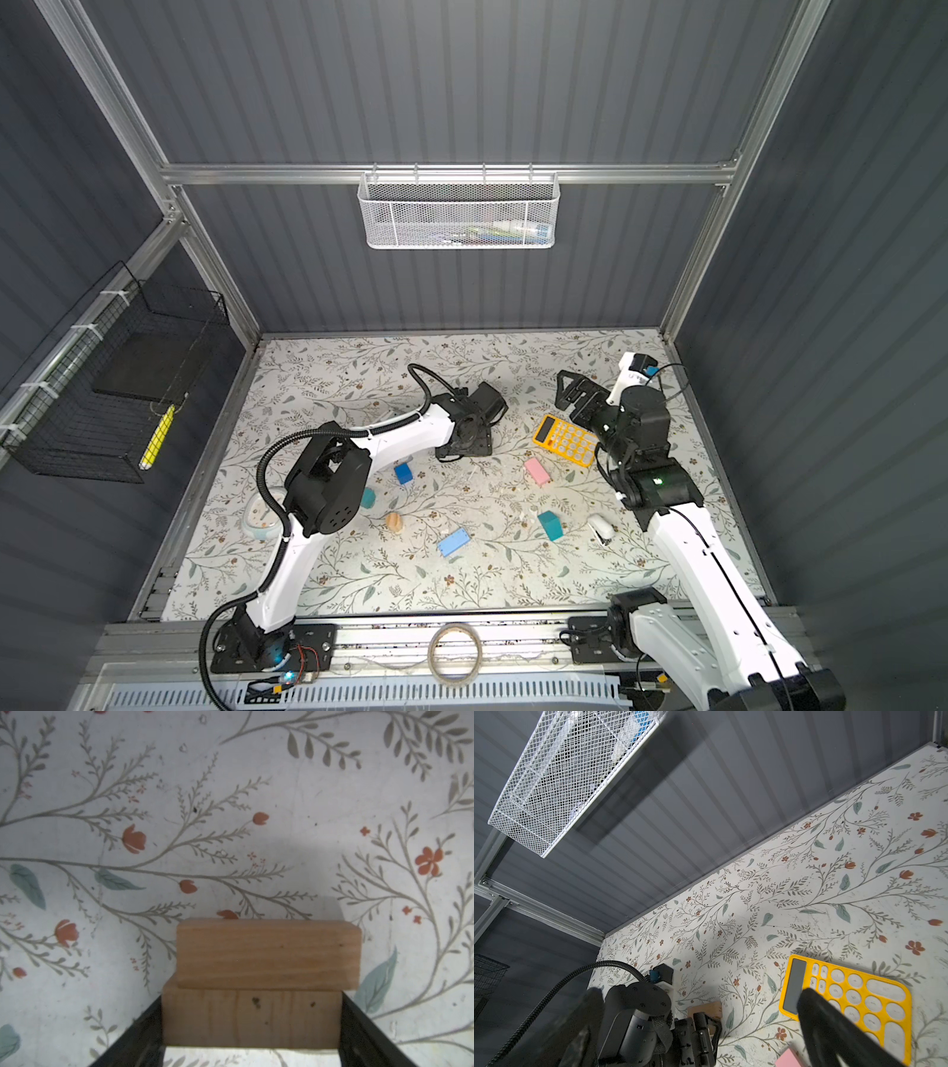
(1) Tell me the distance from the viewpoint to the plain tan wooden bar at (251, 1018). Give it in centimeters.
Solution: About 8.2 cm
